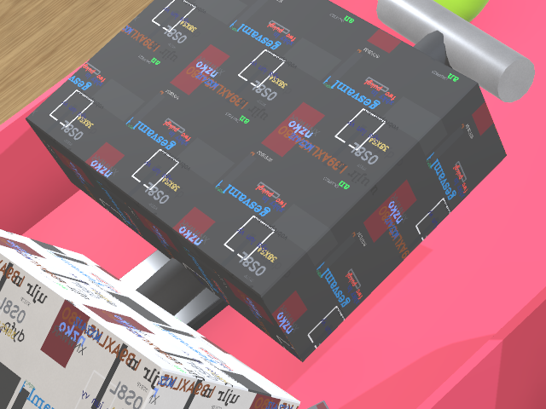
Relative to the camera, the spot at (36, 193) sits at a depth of 107.1 cm.
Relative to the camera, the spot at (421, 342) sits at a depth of 89.3 cm.
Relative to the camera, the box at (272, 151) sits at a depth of 87.3 cm.
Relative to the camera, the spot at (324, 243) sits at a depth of 83.2 cm.
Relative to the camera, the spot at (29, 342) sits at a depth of 74.1 cm.
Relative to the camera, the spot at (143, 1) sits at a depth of 320.2 cm.
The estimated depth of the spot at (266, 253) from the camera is 83.3 cm.
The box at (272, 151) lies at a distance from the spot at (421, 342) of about 12.9 cm.
